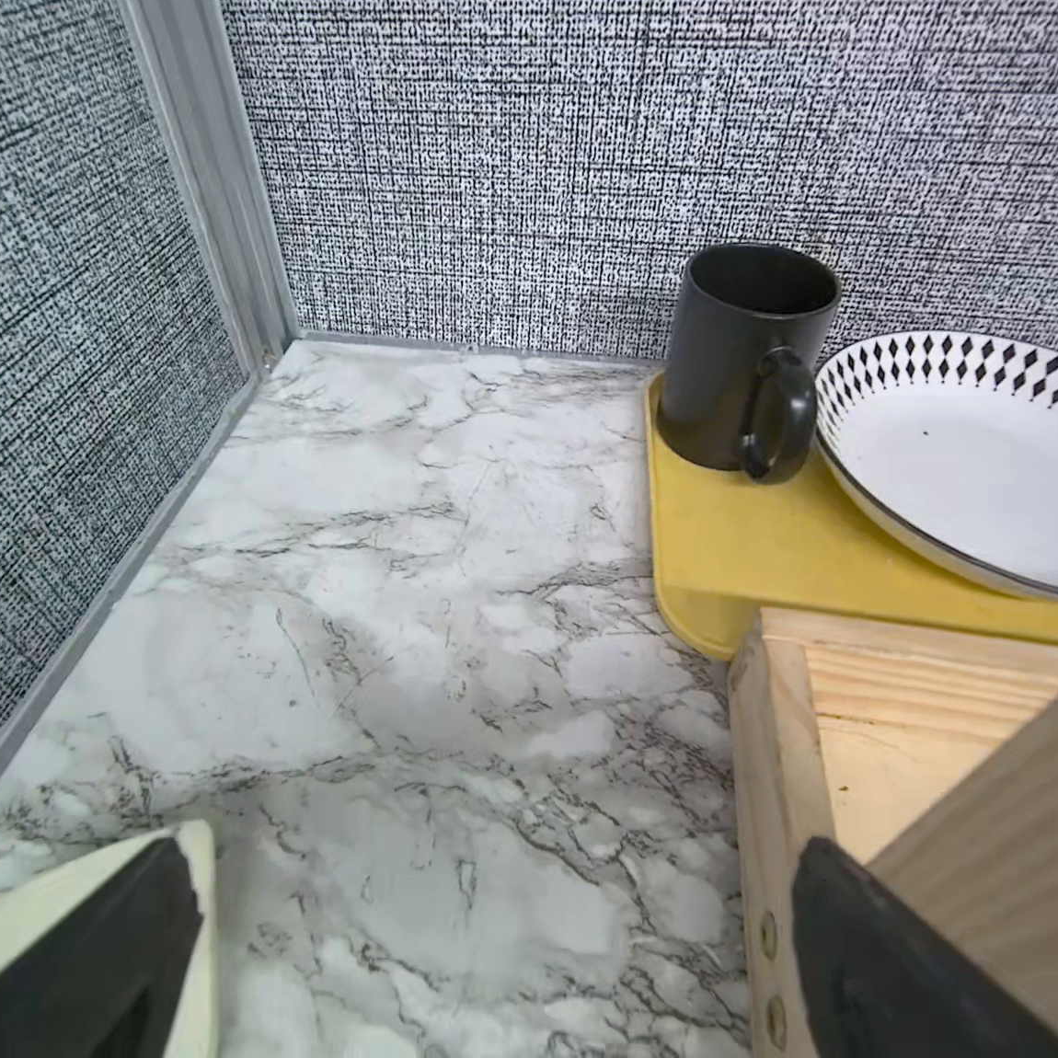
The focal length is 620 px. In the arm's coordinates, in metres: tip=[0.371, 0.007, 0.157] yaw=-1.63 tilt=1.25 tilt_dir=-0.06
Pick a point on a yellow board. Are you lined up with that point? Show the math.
Yellow board: pixel (768, 545)
Spot straight below the gripper: (484, 1027)
Offset right in the image ≈ 0.152 m
Offset up in the image ≈ 0.187 m
Image right, in the arm's axes = (cos(yaw), sin(yaw)) = (cos(-1.63), sin(-1.63)) = (-0.059, -0.998)
Image up, in the arm's axes = (-sin(yaw), cos(yaw)) = (0.998, -0.059)
Move = offset right * image right + offset up * image up = 0.152 * (-0.059, -0.998) + 0.187 * (0.998, -0.059) = (0.178, -0.163) m
New position = tip + move = (0.371, 0.007) + (0.178, -0.163) = (0.549, -0.156) m
Length of the move = sqrt(0.178^2 + (-0.163)^2) = 0.241 m
Lined up (within 0.02 m)? 0.241 >= 0.02, so no
